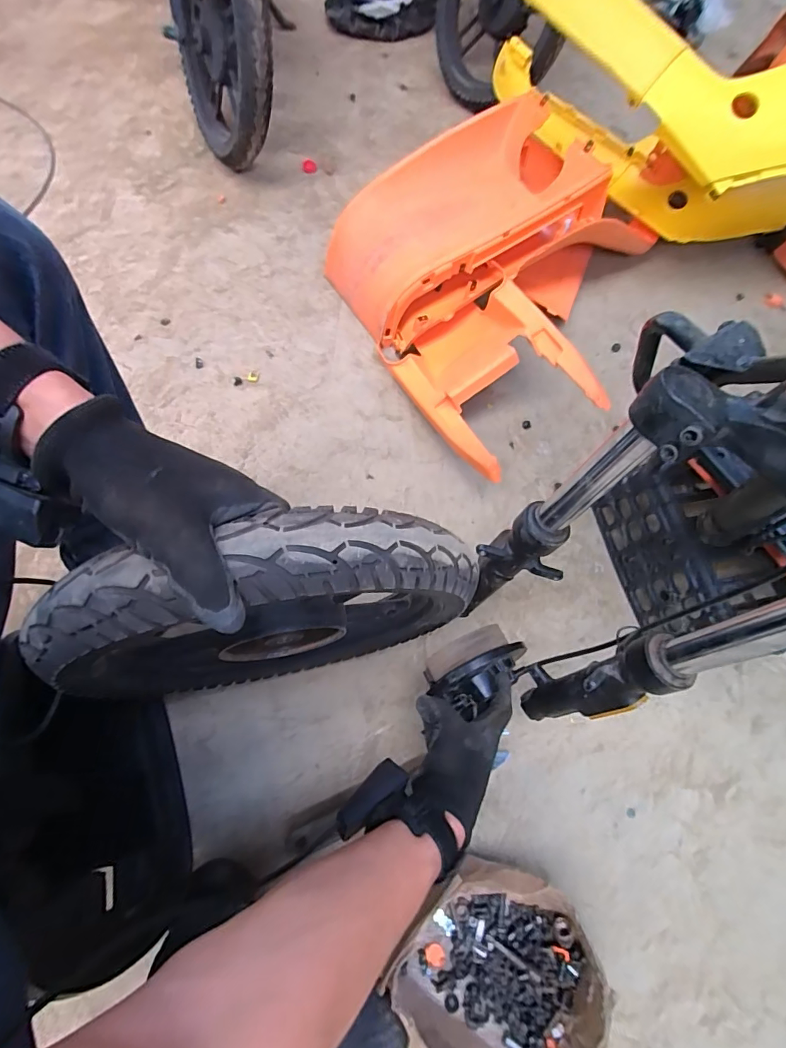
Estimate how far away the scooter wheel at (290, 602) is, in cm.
41.8
